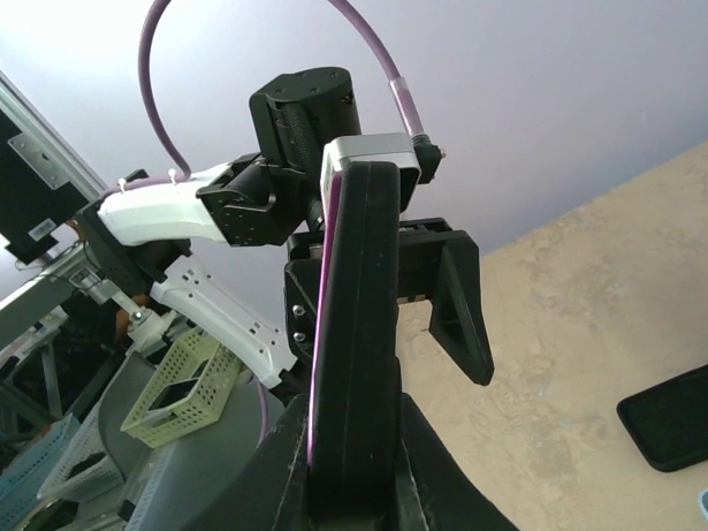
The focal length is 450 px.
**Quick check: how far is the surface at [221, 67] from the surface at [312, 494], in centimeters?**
74.7

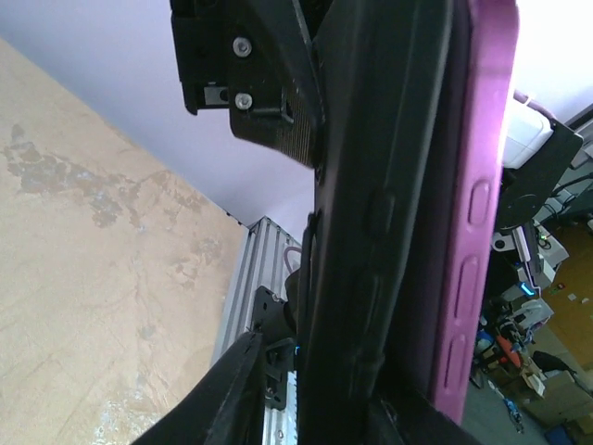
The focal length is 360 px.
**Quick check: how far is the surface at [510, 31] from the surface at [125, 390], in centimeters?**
40.4

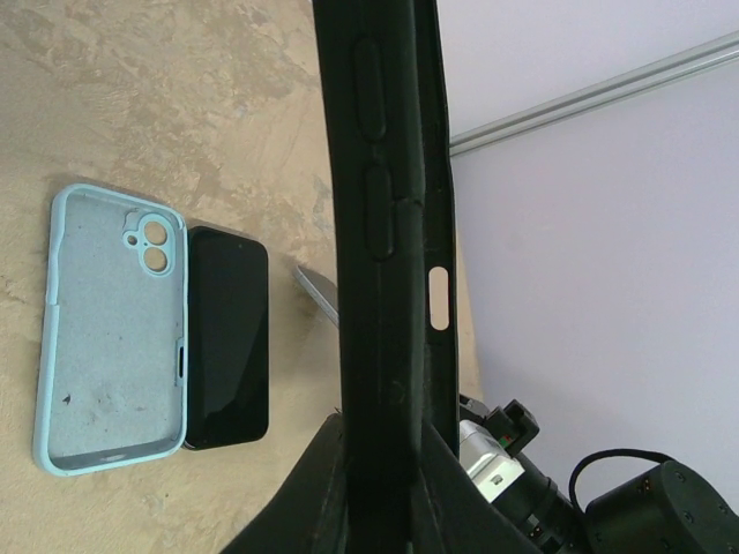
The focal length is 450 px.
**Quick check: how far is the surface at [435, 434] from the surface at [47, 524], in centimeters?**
22.9

